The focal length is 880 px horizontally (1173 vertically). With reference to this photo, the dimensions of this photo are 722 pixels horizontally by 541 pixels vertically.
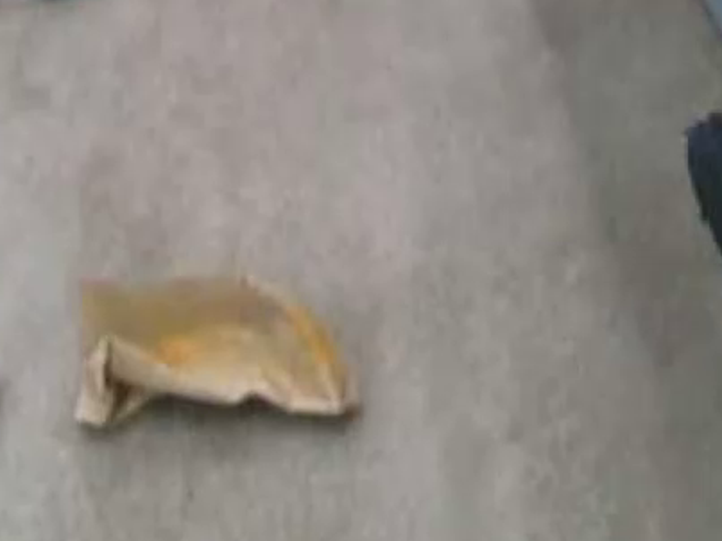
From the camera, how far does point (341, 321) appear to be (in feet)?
1.96

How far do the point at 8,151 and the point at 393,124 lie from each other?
0.36 metres

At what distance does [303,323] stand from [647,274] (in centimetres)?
21.8

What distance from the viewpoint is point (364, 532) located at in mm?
512

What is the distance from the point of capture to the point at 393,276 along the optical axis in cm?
61.1

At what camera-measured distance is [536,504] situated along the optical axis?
19.82 inches

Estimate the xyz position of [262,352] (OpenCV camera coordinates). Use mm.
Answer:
(-62, 37, 541)

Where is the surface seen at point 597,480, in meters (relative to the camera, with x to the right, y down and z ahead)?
(0.127, 0.084, 0.506)

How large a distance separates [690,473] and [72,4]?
2.275 feet

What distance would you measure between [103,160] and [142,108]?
0.06 meters

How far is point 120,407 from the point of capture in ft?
1.87

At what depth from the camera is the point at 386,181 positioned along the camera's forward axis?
66.3 centimetres

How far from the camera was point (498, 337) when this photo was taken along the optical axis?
22.36 inches

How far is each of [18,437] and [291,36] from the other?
0.36 meters

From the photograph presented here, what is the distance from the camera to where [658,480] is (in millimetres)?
500

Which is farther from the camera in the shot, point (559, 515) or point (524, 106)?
point (524, 106)

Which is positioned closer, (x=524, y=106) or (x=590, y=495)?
(x=590, y=495)

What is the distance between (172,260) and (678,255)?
1.149 ft

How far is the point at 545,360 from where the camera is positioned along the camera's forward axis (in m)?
0.55

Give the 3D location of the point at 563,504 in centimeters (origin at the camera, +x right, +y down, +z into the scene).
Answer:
(10.7, 9.3, 50.1)
